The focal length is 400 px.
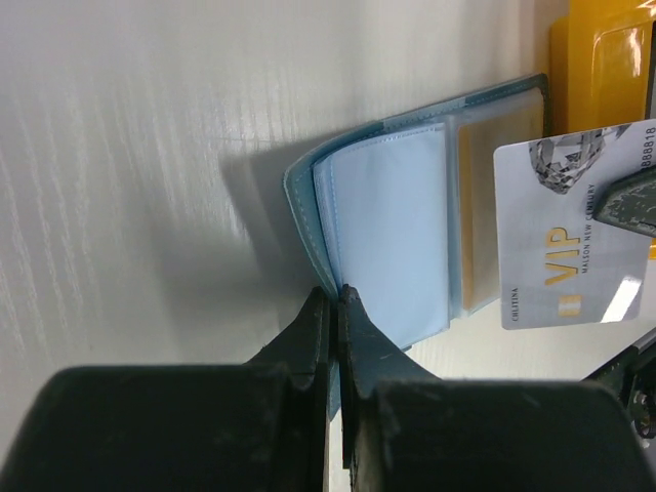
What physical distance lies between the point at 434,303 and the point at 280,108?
0.10 meters

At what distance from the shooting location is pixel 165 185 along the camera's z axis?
111 mm

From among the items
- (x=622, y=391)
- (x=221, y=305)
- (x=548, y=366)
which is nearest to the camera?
(x=221, y=305)

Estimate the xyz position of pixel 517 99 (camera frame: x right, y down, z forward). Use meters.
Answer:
(0.078, -0.062, 0.168)

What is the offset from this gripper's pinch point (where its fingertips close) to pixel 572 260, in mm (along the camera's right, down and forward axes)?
(93, -14, 6)

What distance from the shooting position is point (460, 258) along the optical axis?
0.18m

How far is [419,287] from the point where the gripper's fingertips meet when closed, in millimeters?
40

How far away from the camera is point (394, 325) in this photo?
0.17 metres

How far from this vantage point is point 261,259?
13.4 cm

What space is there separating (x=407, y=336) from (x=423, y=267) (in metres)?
0.03

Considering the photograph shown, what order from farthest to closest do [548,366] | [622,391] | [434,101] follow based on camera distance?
[622,391] → [548,366] → [434,101]

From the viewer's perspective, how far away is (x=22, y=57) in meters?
0.09

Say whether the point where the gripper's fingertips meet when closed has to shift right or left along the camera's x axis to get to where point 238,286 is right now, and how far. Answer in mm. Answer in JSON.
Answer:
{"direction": "left", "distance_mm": 32}

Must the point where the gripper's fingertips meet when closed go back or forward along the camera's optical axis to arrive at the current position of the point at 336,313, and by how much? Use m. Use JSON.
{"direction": "back", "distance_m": 0.030}

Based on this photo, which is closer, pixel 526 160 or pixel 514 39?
pixel 526 160

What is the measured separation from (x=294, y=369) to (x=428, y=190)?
10.2 cm

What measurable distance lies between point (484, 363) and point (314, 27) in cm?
19.9

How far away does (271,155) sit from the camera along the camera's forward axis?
0.414ft

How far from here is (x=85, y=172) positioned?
0.10 m

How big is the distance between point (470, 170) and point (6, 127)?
0.499ft

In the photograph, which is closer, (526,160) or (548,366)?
(526,160)

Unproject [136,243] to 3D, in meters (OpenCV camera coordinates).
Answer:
(-0.055, -0.001, 0.111)

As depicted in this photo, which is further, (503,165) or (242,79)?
(503,165)

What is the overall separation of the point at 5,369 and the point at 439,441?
4.66 inches

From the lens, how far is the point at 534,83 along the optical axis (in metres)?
0.18

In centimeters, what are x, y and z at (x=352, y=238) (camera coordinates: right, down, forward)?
(0.7, -0.3, 14.4)

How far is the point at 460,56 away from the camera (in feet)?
0.52
